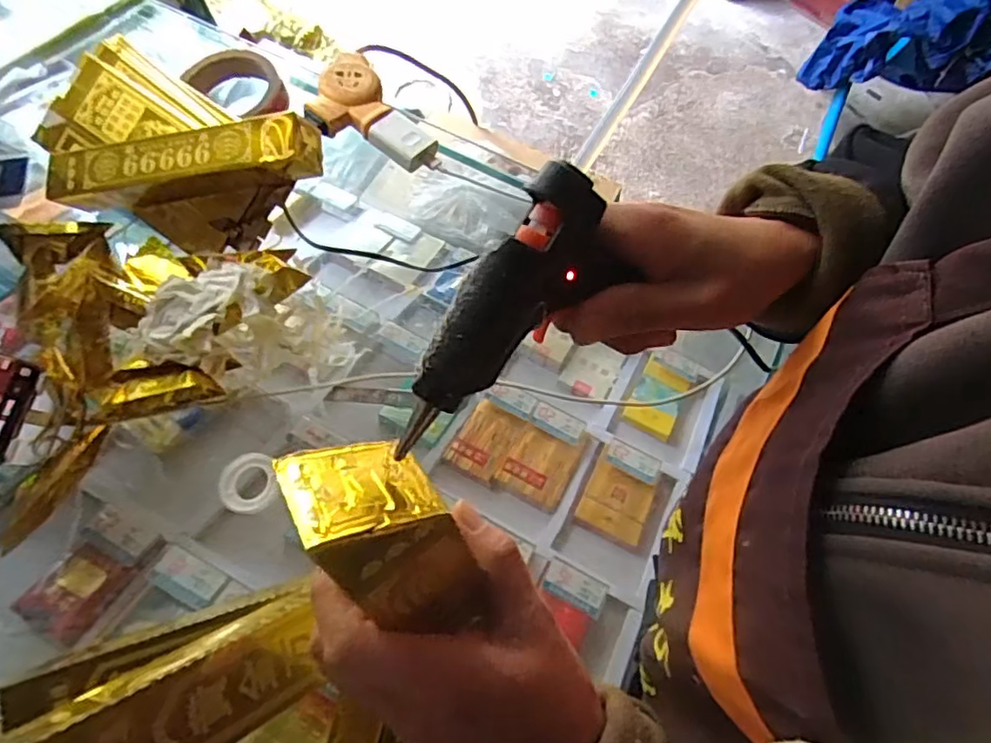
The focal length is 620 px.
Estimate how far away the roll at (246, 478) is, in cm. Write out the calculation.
Endpoints: (247, 453), (247, 515)
True size ≈ 4.6 cm
Size in pixels = 515 − 453 = 62 px
Depth = focal length × true size / size in pixels = 620 × 4.6 / 62 = 46.0 cm
